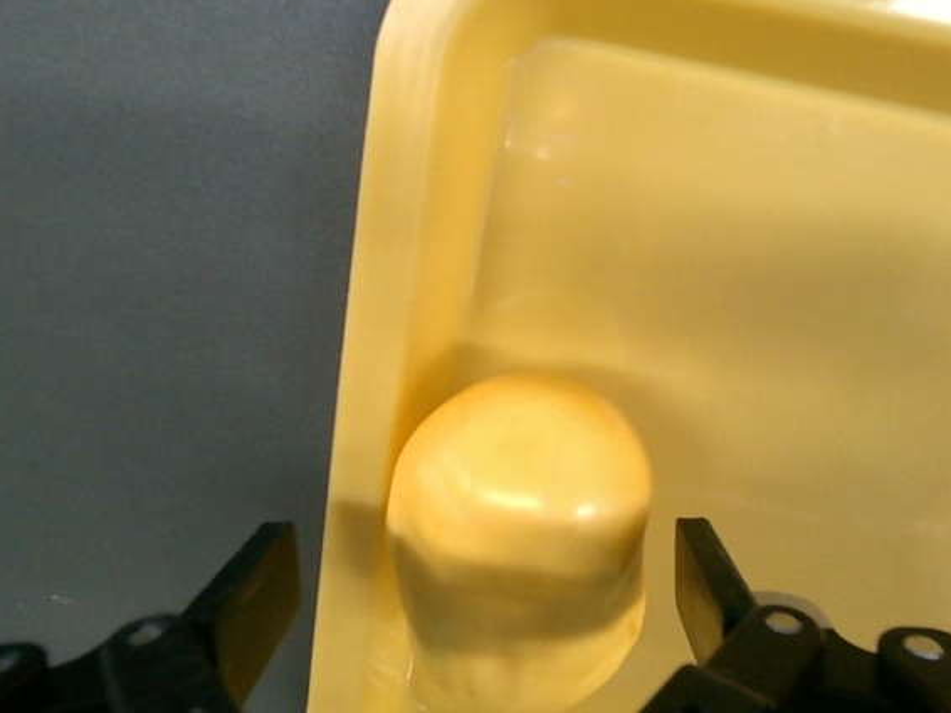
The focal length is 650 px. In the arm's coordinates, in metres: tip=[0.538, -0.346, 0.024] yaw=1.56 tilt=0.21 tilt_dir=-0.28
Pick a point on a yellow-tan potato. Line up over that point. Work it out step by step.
Yellow-tan potato: at (520, 552)
Where the gripper would land: (488, 563)
Gap right in the picture ≈ 0.010 m
Gap up in the picture ≈ 0.019 m
Picture right, in the arm's axes = (cos(yaw), sin(yaw)) = (cos(1.56), sin(1.56)) = (0.011, 1.000)
Picture up, in the arm's axes = (-sin(yaw), cos(yaw)) = (-1.000, 0.011)
Move = gap right × picture right + gap up × picture up = 0.010 × (0.011, 1.000) + 0.019 × (-1.000, 0.011) = (-0.019, 0.010) m
New position = tip + move = (0.538, -0.346) + (-0.019, 0.010) = (0.519, -0.336) m
Length of the move = √((-0.019)² + 0.010²) = 0.021 m
Lined up already (within 0.02 m)? 0.021 ≥ 0.02, so no
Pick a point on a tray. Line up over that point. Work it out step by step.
Tray: at (383, 242)
Where the gripper would land: (488, 563)
Gap right in the picture ≈ -0.020 m
Gap up in the picture ≈ 0.082 m
Picture right, in the arm's axes = (cos(yaw), sin(yaw)) = (cos(1.56), sin(1.56)) = (0.011, 1.000)
Picture up, in the arm's axes = (-sin(yaw), cos(yaw)) = (-1.000, 0.011)
Move = gap right × picture right + gap up × picture up = -0.020 × (0.011, 1.000) + 0.082 × (-1.000, 0.011) = (-0.082, -0.019) m
New position = tip + move = (0.538, -0.346) + (-0.082, -0.019) = (0.456, -0.365) m
Length of the move = √((-0.082)² + (-0.019)²) = 0.084 m
Lined up already (within 0.02 m)? 0.084 ≥ 0.02, so no
